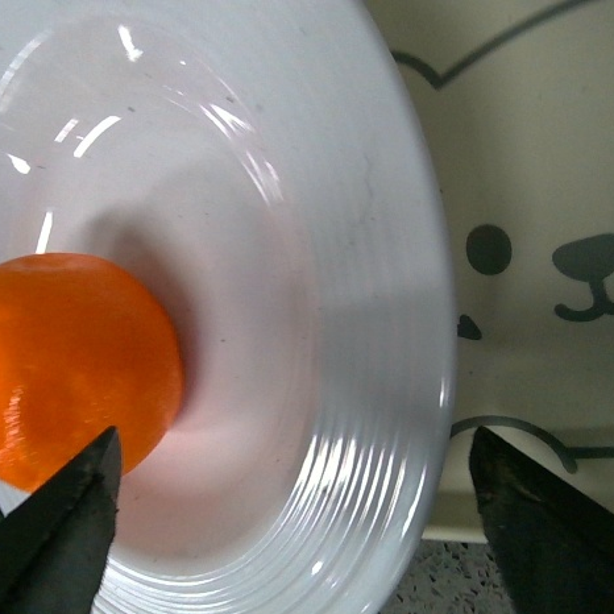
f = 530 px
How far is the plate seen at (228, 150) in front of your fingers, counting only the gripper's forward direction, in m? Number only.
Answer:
0.073
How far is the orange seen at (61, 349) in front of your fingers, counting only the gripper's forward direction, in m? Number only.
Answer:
0.038
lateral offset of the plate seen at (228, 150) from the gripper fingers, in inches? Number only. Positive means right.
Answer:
-0.5
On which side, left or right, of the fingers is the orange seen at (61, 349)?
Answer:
left
